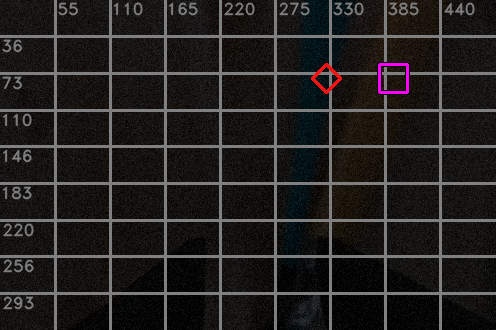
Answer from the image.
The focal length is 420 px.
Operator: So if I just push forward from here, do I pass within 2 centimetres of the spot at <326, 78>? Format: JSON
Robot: {"value": false}
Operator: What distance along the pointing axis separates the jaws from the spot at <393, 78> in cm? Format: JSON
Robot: {"value_cm": 2.6}
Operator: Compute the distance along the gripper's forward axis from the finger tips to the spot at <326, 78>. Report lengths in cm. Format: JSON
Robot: {"value_cm": 2.7}
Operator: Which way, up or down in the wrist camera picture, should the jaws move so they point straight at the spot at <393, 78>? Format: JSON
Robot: {"value": "up"}
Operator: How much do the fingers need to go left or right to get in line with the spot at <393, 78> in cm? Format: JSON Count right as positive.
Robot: {"right_cm": 3.7}
